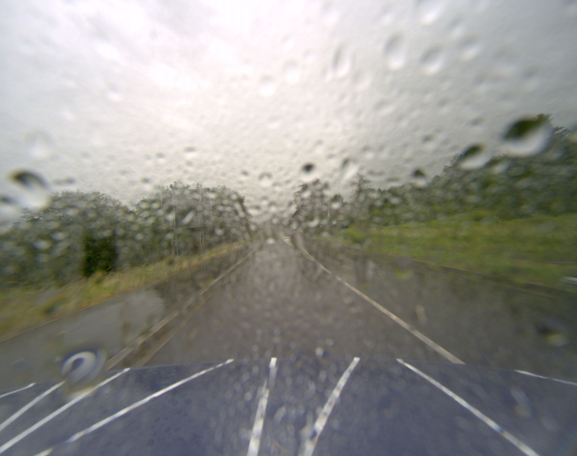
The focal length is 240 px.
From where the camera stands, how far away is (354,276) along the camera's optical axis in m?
8.28

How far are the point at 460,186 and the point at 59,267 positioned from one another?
97.1 meters

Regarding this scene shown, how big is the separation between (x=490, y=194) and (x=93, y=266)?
71.4 meters

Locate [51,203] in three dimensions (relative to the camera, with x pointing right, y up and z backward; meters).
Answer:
(-24.67, 2.53, -23.94)

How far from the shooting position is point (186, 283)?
7577mm

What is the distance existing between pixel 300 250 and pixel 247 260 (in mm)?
5081

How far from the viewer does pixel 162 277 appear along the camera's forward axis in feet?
27.1

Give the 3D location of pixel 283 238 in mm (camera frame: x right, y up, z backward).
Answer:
(-1166, -2068, -46487)

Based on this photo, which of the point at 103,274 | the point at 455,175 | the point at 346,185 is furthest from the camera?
the point at 455,175

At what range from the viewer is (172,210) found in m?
17.1

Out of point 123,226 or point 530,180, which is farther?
point 530,180

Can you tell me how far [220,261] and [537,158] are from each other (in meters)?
56.7

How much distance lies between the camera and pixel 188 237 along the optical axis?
3409cm

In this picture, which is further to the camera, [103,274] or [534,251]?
[103,274]

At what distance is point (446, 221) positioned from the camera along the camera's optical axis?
48.0 metres

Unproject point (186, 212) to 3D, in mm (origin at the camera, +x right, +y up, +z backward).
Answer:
(-7395, 1073, -17171)

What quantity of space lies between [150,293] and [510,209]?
6084 centimetres

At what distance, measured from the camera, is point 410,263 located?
35.8ft

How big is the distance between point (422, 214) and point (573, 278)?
229 feet

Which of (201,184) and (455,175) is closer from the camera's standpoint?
(201,184)

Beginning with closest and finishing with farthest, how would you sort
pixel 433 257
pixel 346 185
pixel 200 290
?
pixel 200 290 < pixel 433 257 < pixel 346 185

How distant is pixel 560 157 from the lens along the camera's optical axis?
42954mm

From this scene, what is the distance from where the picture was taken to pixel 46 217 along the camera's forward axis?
79.0 feet
